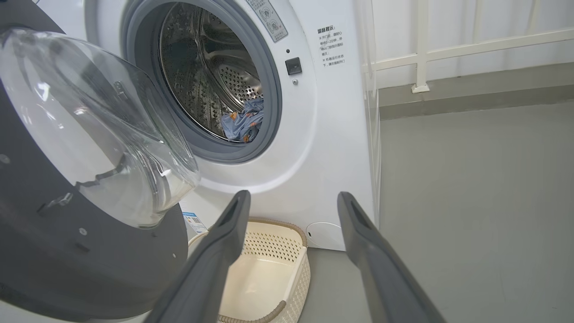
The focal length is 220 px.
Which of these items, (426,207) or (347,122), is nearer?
(347,122)

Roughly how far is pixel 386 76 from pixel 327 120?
86.5cm

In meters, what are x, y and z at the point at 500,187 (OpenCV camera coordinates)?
(0.554, 0.065, 0.549)

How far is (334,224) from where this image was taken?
0.469 metres

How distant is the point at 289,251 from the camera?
1.777ft

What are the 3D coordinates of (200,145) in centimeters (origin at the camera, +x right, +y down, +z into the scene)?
(-19.6, -3.9, 49.8)

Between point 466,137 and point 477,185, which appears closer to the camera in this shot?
point 477,185

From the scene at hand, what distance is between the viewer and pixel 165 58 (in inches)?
18.76

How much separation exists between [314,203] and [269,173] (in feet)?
0.366

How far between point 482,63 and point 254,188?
1.101 metres

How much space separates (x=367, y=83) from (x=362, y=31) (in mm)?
67

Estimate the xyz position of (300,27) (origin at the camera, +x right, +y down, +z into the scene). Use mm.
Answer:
(17, -174, 279)

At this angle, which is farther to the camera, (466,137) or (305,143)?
(466,137)

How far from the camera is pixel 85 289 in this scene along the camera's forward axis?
0.164 metres

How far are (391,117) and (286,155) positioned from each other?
74.6 centimetres

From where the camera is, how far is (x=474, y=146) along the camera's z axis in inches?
27.72

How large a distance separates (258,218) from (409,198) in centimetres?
42.0

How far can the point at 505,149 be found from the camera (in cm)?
64.9

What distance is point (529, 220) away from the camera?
458 mm

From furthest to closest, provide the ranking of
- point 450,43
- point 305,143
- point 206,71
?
point 450,43
point 206,71
point 305,143

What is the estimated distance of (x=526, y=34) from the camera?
75.0 cm

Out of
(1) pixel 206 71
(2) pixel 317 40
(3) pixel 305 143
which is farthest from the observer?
(1) pixel 206 71

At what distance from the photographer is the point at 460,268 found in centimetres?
42.9
